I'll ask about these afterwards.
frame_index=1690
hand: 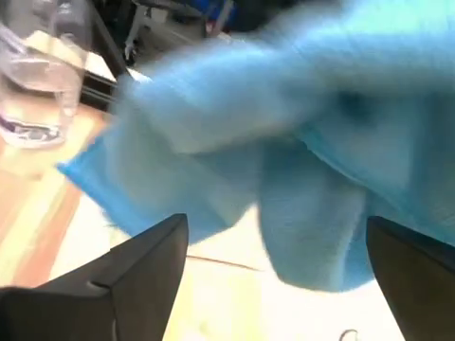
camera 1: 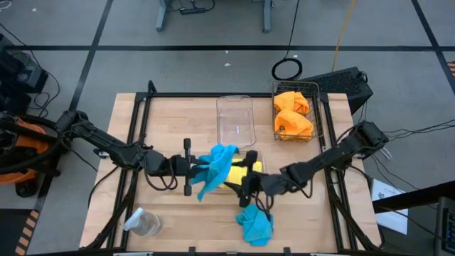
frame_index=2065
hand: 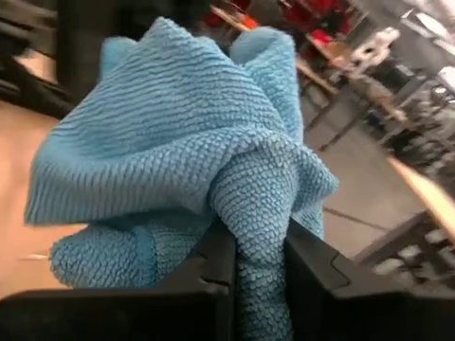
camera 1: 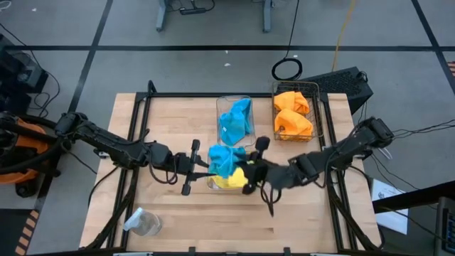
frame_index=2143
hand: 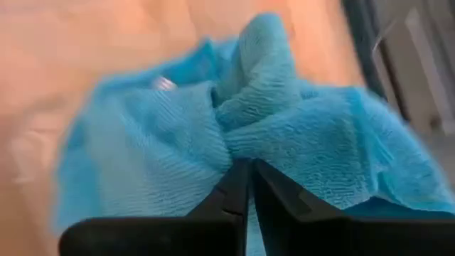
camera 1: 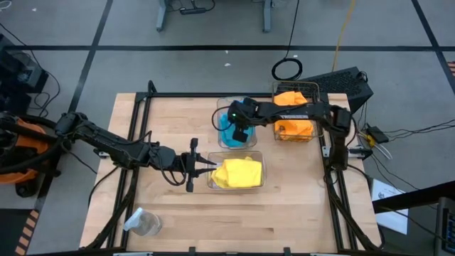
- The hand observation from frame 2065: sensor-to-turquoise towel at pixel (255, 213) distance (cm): 9.0
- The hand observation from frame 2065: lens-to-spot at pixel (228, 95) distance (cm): 10.0
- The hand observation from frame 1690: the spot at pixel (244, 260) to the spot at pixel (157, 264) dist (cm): 33.8
